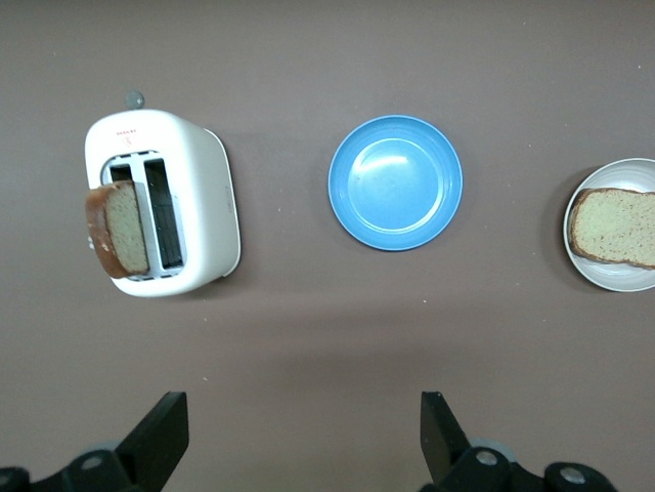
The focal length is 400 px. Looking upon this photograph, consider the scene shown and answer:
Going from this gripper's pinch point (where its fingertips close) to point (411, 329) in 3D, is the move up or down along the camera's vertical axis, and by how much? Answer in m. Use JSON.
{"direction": "down", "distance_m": 0.064}

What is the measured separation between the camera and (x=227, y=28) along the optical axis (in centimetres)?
59.3

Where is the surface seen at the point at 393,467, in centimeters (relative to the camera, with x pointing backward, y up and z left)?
(-65.9, -36.3, -10.5)

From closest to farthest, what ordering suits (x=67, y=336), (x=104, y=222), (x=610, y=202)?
(x=104, y=222) → (x=610, y=202) → (x=67, y=336)

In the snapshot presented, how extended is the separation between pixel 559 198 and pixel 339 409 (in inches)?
18.96

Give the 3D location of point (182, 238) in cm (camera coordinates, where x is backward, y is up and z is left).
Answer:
(-46.5, 1.4, 17.4)

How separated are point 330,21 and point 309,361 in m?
0.525

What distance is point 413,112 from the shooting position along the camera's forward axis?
59.8 centimetres

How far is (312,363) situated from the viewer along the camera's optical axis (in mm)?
644

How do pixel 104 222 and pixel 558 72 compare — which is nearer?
pixel 104 222

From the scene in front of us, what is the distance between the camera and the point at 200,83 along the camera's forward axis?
1.979ft

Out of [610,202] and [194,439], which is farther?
[194,439]

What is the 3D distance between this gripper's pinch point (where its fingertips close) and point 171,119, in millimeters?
404

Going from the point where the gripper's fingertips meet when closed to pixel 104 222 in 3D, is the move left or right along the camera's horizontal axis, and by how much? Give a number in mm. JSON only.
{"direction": "left", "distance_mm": 218}

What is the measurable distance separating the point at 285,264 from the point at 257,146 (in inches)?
7.43

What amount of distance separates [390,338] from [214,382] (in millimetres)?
299

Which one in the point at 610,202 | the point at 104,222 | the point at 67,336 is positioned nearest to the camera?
the point at 104,222

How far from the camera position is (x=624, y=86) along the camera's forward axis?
58.4cm

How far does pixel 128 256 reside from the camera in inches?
16.96

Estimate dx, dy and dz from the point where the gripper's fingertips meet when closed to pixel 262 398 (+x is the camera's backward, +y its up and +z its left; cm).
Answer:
(-49.0, -18.1, 10.2)

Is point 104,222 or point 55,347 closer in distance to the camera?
point 104,222

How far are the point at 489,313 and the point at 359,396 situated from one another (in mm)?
248

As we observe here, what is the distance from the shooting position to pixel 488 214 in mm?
611

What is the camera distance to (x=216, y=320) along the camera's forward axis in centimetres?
64.2

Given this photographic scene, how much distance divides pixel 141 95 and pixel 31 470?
0.668 meters

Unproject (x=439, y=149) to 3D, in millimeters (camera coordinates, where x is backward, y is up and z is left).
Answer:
(-588, 150, -162)

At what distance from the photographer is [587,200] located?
0.581 m
